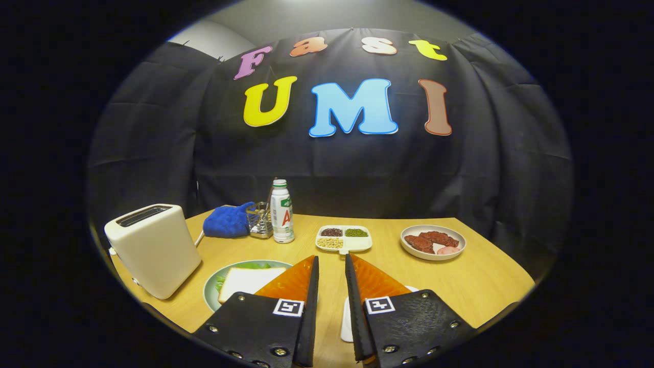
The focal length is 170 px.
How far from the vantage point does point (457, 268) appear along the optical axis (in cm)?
28.1

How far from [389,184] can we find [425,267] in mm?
401

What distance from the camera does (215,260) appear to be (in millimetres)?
303

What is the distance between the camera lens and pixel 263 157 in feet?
2.355

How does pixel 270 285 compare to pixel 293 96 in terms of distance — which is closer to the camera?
pixel 270 285

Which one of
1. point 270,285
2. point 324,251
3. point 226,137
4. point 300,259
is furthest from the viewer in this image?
point 226,137

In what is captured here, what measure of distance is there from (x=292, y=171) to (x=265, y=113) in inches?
14.52

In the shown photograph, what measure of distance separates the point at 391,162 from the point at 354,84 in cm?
42.8

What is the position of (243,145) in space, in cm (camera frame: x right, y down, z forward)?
(-44.5, -26.1, 73.1)

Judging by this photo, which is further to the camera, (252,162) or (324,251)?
(252,162)

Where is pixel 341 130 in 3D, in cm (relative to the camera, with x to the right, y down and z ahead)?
(3.4, -27.7, 62.8)

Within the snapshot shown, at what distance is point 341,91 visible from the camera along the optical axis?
60.0 centimetres

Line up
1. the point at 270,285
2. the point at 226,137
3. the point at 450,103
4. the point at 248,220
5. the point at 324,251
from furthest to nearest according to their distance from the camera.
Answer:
1. the point at 226,137
2. the point at 450,103
3. the point at 248,220
4. the point at 324,251
5. the point at 270,285

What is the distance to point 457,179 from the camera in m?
0.590

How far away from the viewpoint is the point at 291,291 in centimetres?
8.3

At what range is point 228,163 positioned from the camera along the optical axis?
763 millimetres

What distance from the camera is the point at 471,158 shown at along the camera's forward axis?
545mm

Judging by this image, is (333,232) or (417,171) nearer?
(333,232)

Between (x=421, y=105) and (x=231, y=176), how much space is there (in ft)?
3.253

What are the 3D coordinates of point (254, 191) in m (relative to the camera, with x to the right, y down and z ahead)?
(-0.380, 0.004, 0.754)

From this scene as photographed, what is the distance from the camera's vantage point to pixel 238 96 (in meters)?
0.707

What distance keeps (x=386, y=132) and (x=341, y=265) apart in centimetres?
54.6

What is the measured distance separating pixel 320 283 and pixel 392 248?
240 mm
